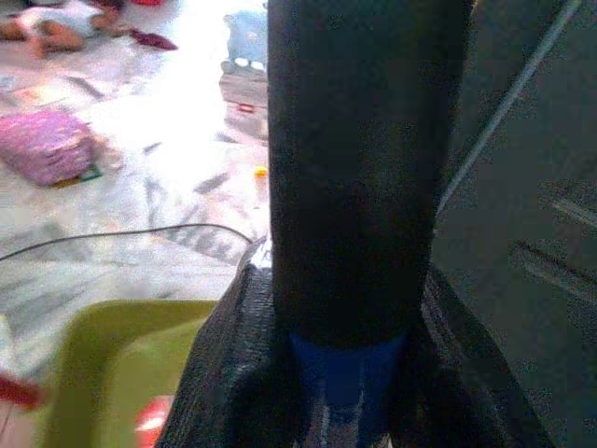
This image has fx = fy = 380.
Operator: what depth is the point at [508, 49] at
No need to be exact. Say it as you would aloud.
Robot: Four hundred thirty-four millimetres
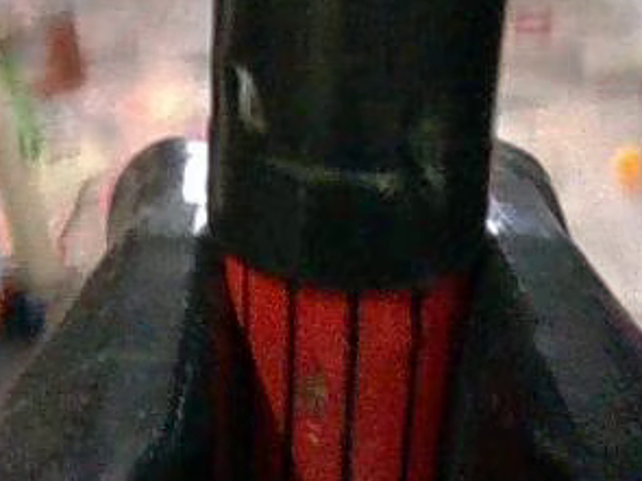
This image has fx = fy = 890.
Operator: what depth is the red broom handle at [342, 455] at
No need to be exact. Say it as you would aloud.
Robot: Seventy-seven millimetres
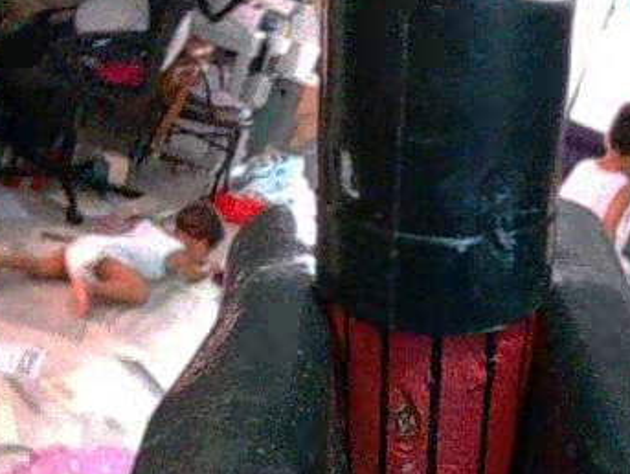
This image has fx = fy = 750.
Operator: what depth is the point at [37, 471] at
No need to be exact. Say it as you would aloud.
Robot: One thousand two hundred fourteen millimetres
